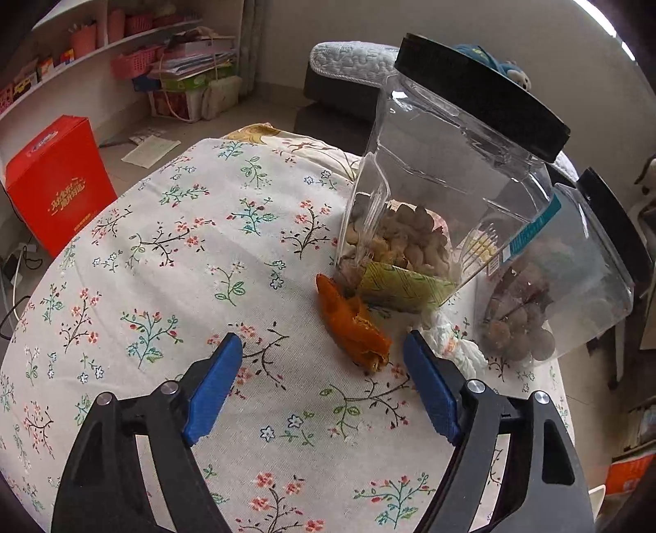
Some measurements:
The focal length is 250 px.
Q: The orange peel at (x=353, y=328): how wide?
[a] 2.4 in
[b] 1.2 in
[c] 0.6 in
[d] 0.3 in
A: [b] 1.2 in
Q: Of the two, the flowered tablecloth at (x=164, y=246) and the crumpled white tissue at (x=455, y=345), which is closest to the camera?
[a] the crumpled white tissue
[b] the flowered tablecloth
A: [a] the crumpled white tissue
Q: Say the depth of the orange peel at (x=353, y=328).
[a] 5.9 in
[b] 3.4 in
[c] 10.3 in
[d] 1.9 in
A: [a] 5.9 in
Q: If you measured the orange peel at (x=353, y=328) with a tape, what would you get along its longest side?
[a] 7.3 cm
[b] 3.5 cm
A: [a] 7.3 cm
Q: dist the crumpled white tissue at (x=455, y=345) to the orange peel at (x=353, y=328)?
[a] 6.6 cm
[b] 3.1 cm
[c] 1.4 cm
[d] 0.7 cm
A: [a] 6.6 cm
